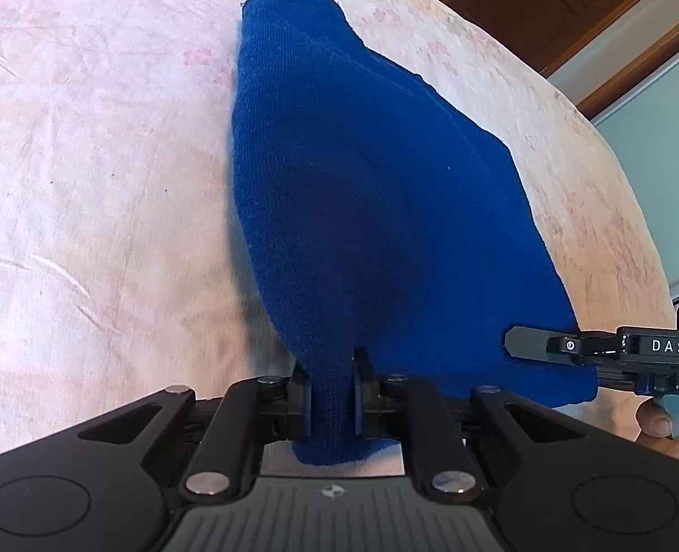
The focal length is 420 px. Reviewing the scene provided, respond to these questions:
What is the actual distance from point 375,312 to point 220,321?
6.7 centimetres

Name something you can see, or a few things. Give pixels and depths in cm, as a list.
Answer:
- blue garment (365,200): 19.6 cm
- bed (57,138): 15.2 cm

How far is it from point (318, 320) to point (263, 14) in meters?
0.198

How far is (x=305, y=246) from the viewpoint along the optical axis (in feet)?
0.513

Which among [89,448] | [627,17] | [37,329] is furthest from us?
[627,17]

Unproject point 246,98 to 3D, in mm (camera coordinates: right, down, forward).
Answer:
(-43, -83, 181)

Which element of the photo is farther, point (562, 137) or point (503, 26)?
point (503, 26)

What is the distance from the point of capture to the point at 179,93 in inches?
7.90

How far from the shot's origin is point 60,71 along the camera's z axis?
161 mm

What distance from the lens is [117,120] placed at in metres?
0.174

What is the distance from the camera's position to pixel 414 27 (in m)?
0.409

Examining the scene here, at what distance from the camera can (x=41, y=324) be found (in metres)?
0.124

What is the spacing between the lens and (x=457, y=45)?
46.7 cm

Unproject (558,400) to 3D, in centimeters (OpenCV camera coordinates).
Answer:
(13.3, 7.6, 22.3)

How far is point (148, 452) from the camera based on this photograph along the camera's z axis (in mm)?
65

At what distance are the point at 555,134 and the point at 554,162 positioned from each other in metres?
0.097

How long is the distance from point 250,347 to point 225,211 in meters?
0.066

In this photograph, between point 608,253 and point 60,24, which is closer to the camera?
point 60,24
